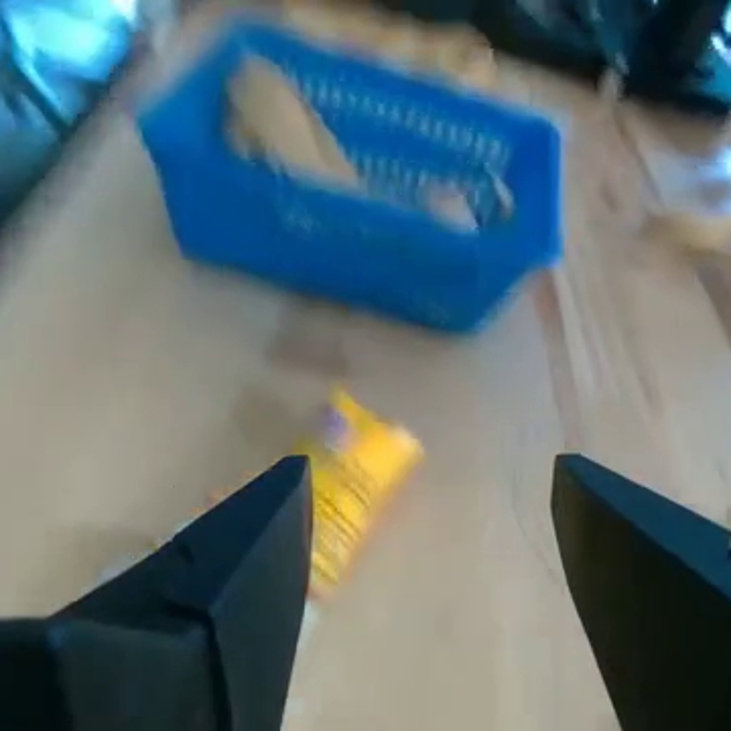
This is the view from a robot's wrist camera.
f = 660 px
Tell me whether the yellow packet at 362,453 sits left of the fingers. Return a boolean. true
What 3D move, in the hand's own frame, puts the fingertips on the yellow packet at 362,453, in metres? left 0.017; down 0.037; forward 0.077
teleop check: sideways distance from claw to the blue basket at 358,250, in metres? left 0.020
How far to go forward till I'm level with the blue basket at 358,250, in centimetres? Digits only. 14.4
